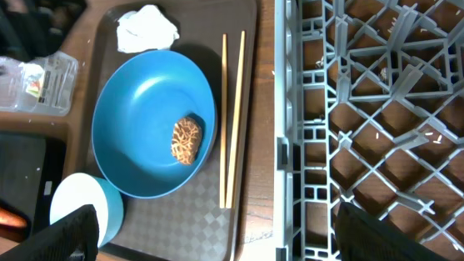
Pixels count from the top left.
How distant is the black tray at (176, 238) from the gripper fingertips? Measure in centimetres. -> around 31.2 cm
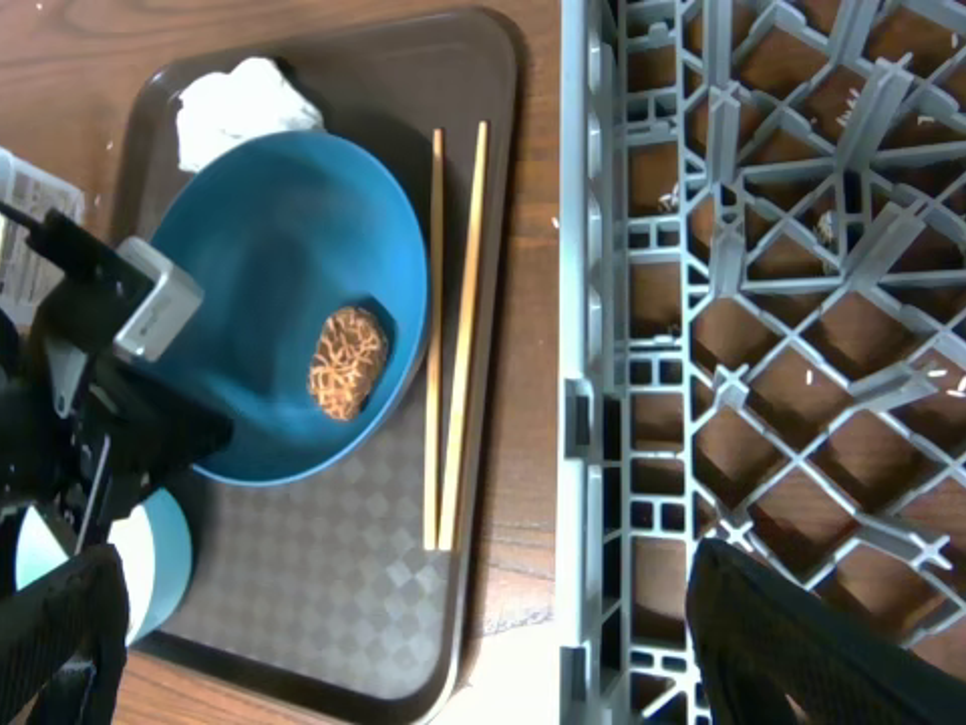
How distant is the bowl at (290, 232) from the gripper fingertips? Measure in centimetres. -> around 35.3 cm
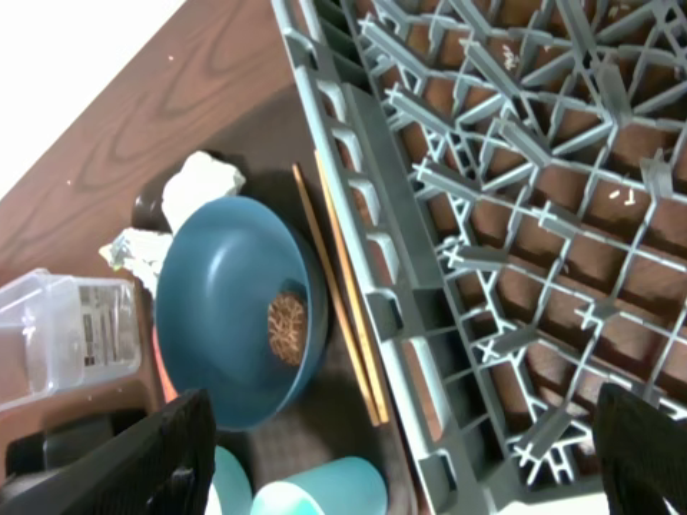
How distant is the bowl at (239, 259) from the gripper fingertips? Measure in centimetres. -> around 40.3 cm
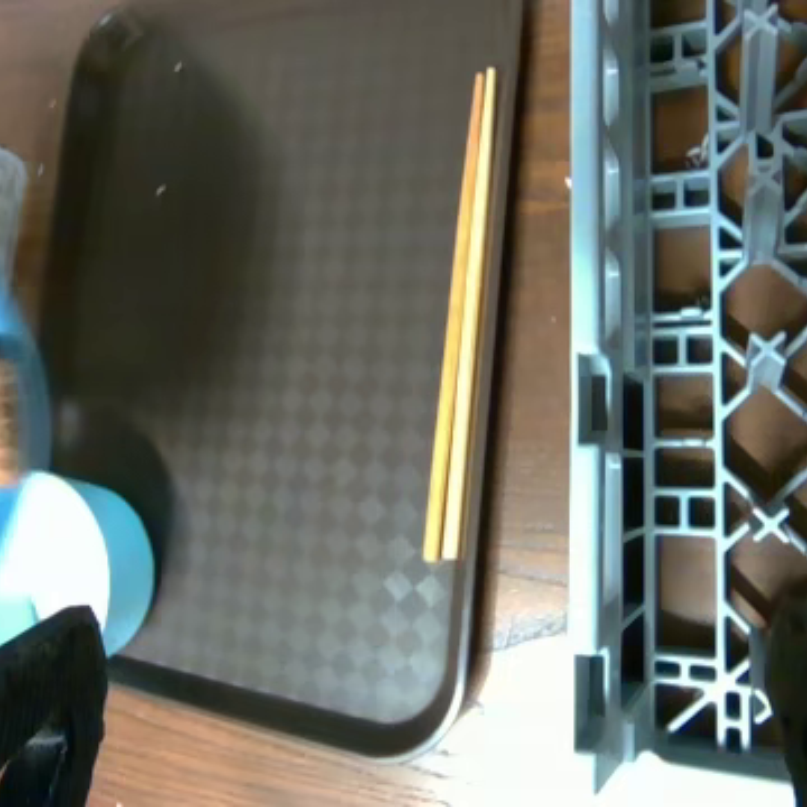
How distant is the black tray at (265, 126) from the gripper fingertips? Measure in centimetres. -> around 38.7 cm
